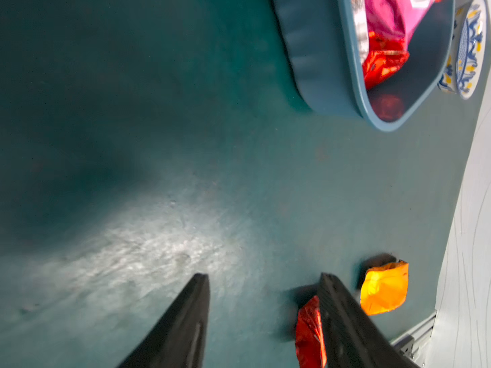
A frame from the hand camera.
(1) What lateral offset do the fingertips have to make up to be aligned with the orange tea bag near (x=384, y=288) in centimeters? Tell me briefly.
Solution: Around 16.9 centimeters right.
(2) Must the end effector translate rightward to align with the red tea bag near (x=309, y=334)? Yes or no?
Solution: yes
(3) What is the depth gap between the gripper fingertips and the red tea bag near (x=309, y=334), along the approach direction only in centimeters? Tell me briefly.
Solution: The red tea bag near (x=309, y=334) is 6.2 centimeters ahead.
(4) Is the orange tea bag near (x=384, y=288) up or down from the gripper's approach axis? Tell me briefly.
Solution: Move down.
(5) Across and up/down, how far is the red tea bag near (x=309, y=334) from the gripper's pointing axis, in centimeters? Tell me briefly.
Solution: The gripper should go 4.2 centimeters right and 15.0 centimeters down.
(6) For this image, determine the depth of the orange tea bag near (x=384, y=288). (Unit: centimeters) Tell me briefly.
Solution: Roughly 32.3 centimeters.
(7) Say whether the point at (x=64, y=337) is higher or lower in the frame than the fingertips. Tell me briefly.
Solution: In the frame, the point at (x=64, y=337) appears lower than the fingertips.
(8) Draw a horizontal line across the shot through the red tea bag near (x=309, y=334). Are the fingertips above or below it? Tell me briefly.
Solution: In the shot, the fingertips are above the red tea bag near (x=309, y=334).
